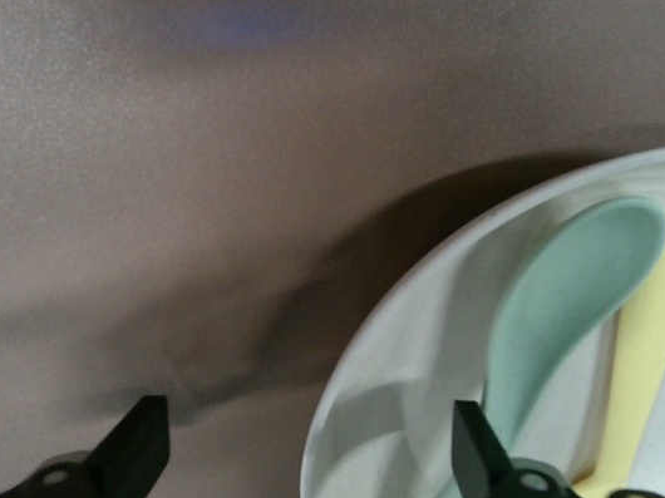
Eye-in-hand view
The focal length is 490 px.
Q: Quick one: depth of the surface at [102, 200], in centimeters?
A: About 11.8 cm from the camera.
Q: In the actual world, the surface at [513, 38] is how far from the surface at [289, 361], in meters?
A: About 0.106 m.
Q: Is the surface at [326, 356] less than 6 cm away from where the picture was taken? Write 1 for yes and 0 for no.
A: 0
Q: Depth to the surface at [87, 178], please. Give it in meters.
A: Around 0.116 m.
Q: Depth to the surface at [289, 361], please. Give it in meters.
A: 0.146 m, roughly.
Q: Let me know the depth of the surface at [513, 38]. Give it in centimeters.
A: It's 11.5 cm away.
